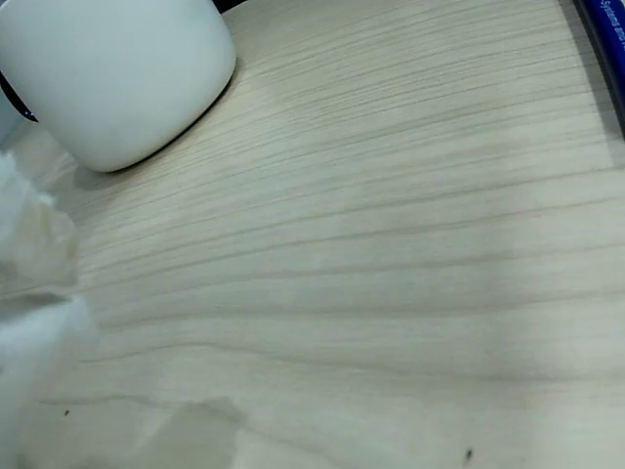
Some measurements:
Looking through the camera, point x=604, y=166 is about 9 cm away.
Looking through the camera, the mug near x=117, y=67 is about 16 cm away.
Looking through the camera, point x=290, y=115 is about 16 cm away.
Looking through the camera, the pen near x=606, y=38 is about 10 cm away.
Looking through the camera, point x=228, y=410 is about 9 cm away.
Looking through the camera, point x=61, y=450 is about 11 cm away.
